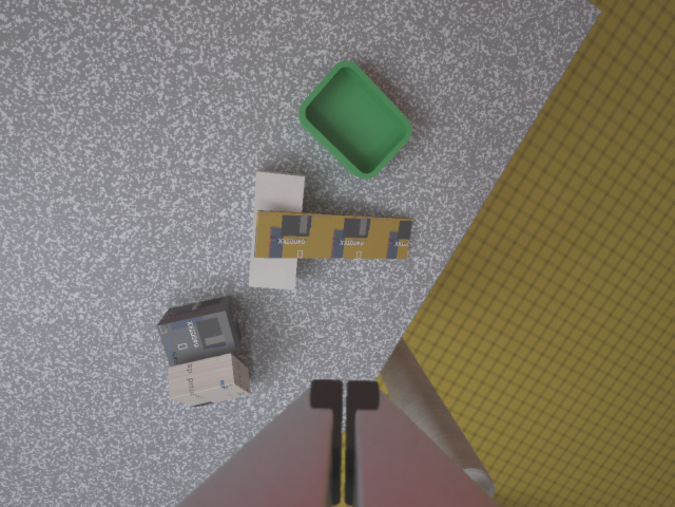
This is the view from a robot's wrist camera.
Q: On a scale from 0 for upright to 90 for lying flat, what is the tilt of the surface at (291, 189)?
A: approximately 90 degrees
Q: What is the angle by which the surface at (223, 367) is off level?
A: approximately 41 degrees
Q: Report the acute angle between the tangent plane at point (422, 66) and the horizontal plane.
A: approximately 0 degrees
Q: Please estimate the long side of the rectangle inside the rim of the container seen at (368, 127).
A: approximately 3.9 in
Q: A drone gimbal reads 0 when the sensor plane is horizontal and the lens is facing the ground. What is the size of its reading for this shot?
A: approximately 16 degrees
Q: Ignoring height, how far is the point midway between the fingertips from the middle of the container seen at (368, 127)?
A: approximately 4.8 in
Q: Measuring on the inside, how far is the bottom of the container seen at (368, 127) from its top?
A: approximately 1.2 in
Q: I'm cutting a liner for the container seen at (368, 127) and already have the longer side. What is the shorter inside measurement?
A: approximately 2.8 in
